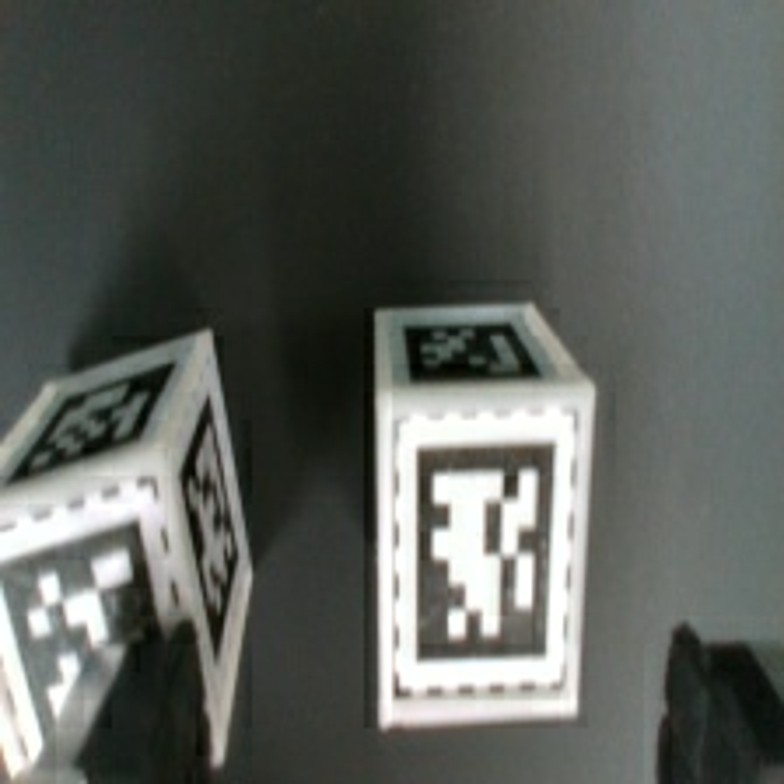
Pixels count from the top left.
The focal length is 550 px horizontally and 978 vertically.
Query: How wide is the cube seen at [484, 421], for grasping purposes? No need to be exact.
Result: 0.03 m
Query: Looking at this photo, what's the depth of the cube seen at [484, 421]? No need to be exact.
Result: 0.08 m
